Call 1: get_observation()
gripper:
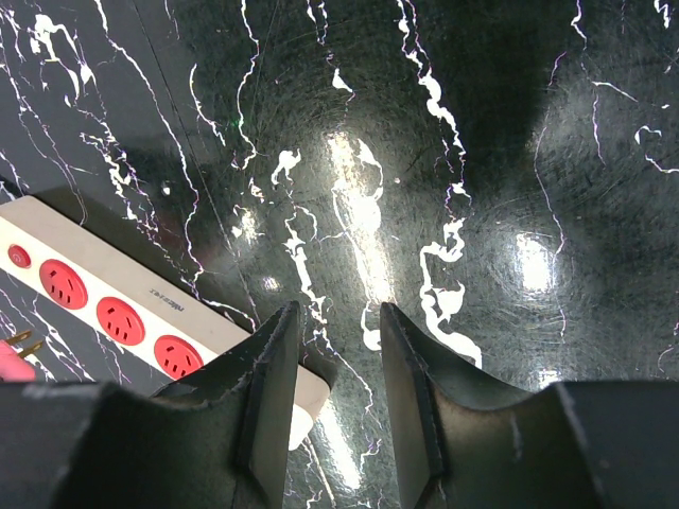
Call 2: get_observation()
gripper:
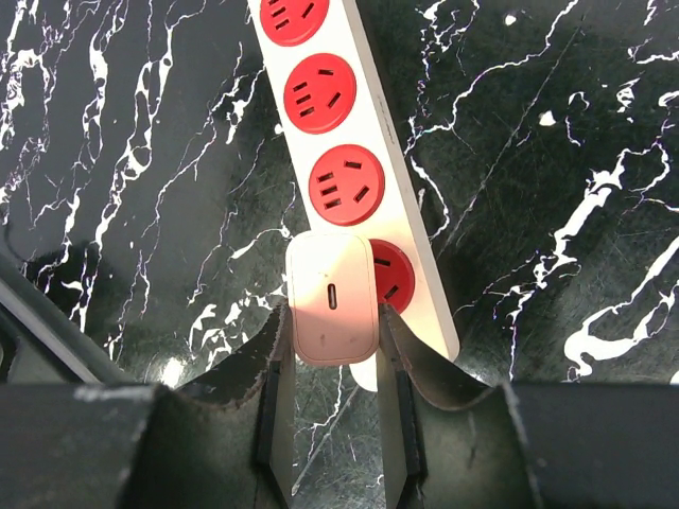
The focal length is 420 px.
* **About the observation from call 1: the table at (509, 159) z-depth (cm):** 17.6
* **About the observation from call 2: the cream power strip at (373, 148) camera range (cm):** 18.3
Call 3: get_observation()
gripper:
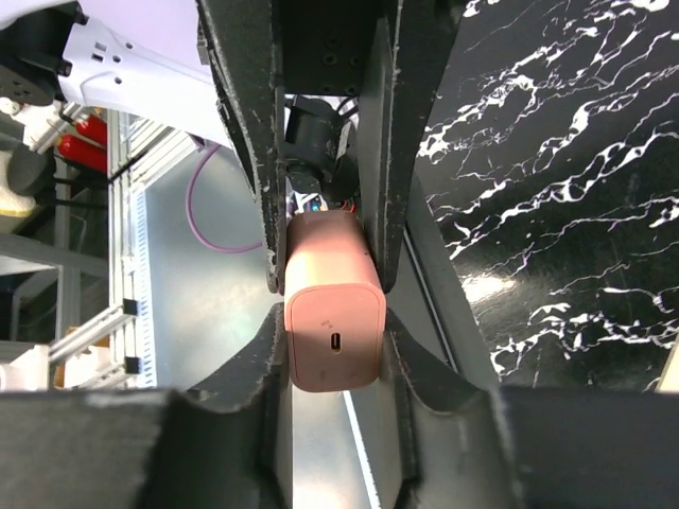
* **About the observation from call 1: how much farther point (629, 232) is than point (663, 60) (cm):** 2.8
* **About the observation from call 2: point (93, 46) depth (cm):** 28.8
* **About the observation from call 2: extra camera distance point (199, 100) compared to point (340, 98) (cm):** 6.9
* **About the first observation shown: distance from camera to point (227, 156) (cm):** 22.0
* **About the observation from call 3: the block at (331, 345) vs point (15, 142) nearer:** block at (331, 345)
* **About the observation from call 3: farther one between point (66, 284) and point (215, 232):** point (66, 284)
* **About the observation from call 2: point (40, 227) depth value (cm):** 31.7
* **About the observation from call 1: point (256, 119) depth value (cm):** 20.5
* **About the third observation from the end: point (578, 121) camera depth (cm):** 16.2
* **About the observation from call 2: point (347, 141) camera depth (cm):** 18.6
